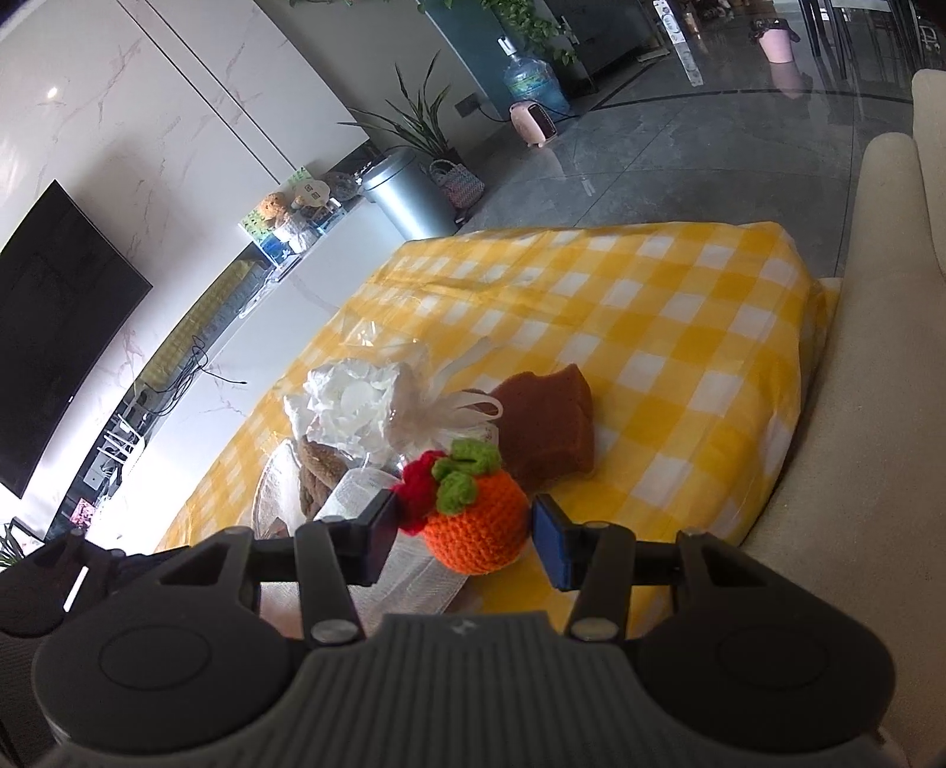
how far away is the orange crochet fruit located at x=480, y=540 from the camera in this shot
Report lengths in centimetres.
12.4 cm
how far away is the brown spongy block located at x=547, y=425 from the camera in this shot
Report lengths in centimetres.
25.2 cm
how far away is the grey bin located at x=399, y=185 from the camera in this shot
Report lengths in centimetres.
154.2 cm
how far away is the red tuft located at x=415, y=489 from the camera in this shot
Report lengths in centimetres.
12.9 cm
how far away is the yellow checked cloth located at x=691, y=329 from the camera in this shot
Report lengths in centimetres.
26.9 cm
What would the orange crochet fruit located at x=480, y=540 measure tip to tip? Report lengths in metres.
0.033 m
